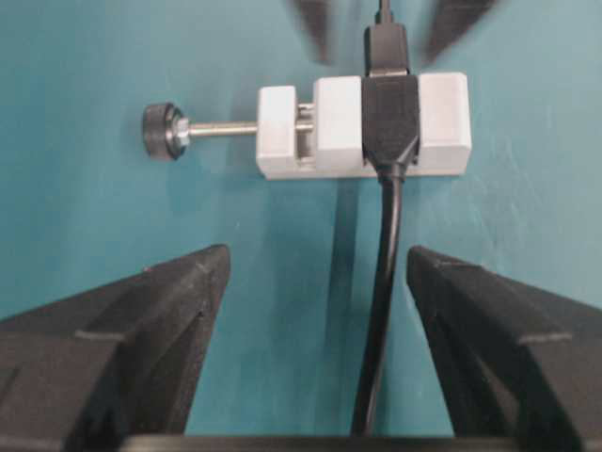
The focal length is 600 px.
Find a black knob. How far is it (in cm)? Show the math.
Position in the image: (164, 146)
Edges: (161, 104), (165, 159)
Size in the image = sqrt((165 - 161)**2 + (159 - 104)**2) = 55 px
Real size ~ 1.8 cm
Depth = focal length * real size / size in the image = 600 * 1.8 / 55 = 19.6 cm
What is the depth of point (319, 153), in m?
0.17
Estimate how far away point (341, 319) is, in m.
0.19
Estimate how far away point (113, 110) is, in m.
0.23
